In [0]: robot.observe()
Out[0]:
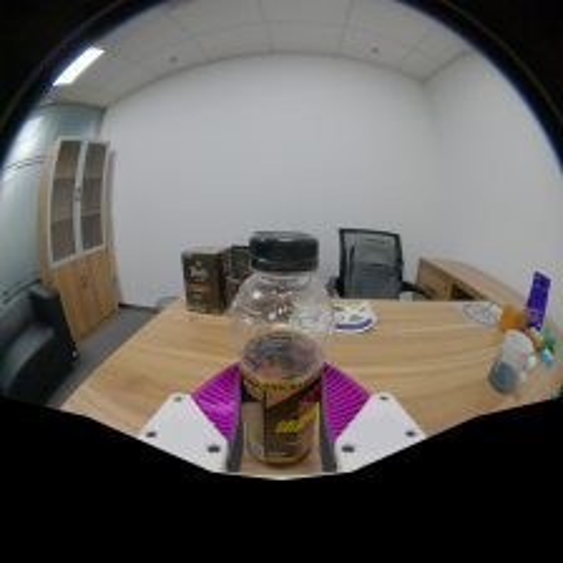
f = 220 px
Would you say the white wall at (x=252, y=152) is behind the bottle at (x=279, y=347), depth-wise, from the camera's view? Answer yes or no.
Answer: yes
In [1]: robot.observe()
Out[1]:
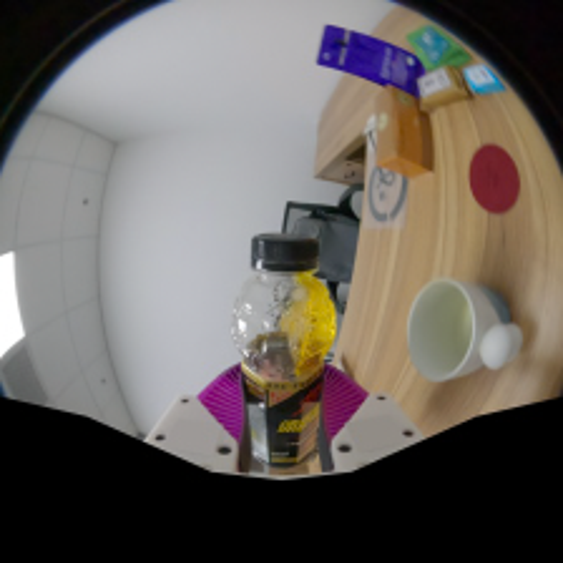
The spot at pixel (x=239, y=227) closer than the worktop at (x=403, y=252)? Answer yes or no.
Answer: no
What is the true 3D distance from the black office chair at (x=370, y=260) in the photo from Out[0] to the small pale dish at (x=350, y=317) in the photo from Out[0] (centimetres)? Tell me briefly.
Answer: My estimate is 76.5 cm.
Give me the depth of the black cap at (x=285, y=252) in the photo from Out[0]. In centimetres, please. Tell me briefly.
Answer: 10.1 cm from the camera.
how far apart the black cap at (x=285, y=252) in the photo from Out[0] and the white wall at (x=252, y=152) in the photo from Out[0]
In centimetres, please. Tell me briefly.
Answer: Just about 171.6 cm.
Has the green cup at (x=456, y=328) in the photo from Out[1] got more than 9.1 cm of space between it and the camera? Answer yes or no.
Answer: yes
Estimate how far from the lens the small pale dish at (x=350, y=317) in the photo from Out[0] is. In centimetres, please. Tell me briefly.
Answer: Around 50.5 cm.
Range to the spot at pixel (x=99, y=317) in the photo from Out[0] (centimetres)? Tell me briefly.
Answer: Its depth is about 170.0 cm.
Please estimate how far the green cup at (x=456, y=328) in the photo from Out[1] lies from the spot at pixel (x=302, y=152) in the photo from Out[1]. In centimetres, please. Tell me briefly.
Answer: It's about 165.6 cm.
